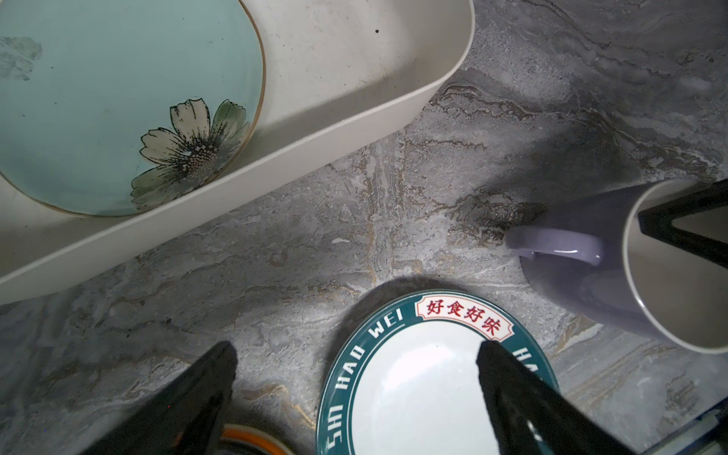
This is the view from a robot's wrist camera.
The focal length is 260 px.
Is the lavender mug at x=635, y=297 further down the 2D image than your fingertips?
no
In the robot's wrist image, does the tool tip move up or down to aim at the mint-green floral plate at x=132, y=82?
up
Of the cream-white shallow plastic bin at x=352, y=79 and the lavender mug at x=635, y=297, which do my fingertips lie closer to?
the lavender mug
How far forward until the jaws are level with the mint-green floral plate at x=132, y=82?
16.7cm
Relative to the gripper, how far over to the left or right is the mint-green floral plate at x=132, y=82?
left 17.9cm
